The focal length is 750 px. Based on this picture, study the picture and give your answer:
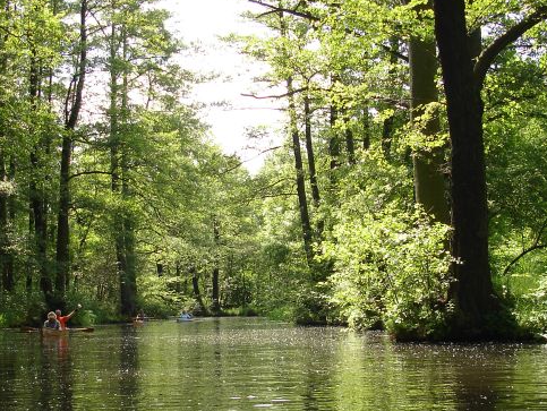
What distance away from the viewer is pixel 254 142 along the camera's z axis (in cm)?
3147

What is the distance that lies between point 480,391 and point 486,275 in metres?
7.35

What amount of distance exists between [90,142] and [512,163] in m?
18.5

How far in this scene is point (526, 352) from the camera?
1184 centimetres

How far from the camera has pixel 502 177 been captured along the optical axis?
20517mm

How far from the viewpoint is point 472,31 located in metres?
15.8

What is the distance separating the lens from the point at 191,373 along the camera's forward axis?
34.4ft

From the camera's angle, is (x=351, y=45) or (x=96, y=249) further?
(x=96, y=249)

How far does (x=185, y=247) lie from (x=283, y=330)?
52.8 feet

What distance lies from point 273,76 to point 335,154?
840 cm

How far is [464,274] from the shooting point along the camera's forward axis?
48.0 feet

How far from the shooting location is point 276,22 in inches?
1144

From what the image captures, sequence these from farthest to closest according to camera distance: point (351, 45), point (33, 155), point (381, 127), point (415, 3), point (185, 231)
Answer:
point (185, 231), point (33, 155), point (381, 127), point (351, 45), point (415, 3)

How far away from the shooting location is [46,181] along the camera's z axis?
104 ft

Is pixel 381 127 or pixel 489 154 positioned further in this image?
pixel 381 127

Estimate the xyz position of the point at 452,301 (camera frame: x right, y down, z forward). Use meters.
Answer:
(3.51, 1.91, 14.89)

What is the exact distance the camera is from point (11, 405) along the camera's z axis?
734cm

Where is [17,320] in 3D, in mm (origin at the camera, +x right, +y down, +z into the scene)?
(-10573, 4761, 30133)

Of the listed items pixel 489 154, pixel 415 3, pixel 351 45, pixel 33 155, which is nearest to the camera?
pixel 415 3

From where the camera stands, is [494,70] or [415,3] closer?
[415,3]

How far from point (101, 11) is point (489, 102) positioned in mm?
22868

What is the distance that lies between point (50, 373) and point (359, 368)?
4.53m

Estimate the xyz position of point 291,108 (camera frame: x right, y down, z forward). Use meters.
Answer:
(0.63, -3.48, 27.33)
